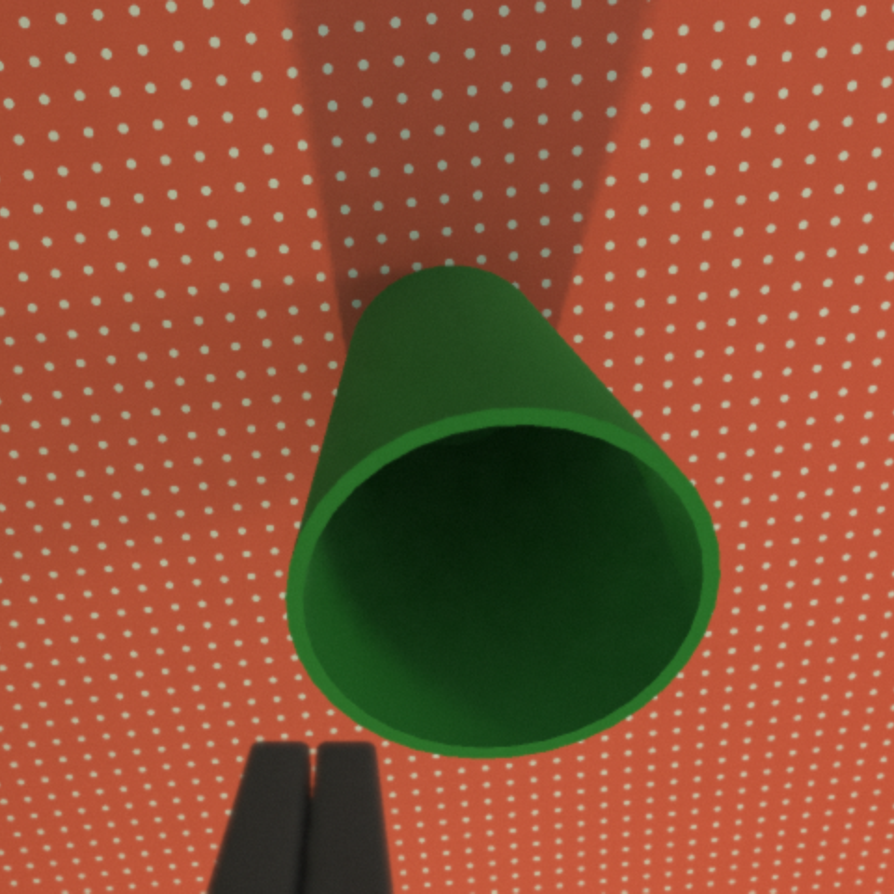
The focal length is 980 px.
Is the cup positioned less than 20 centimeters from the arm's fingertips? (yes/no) yes
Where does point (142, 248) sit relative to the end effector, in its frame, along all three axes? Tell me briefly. Point (142, 248) is 5.4 centimeters to the left, 1.0 centimeters up and 17.0 centimeters forward.
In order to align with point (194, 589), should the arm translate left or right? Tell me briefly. Left, that's it.
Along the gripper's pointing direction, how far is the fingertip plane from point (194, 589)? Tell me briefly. 17.5 centimeters more.
